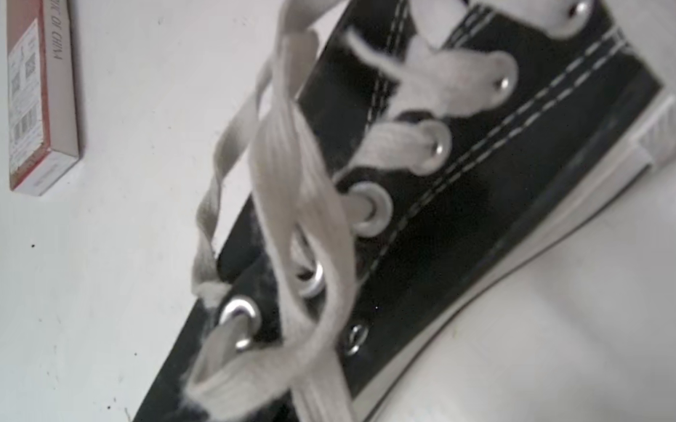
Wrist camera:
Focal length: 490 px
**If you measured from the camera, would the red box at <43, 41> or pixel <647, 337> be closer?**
pixel <647, 337>

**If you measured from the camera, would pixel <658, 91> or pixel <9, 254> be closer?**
pixel <658, 91>

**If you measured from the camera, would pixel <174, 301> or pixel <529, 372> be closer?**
pixel <529, 372>

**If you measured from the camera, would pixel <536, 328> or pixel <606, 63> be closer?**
pixel <606, 63>

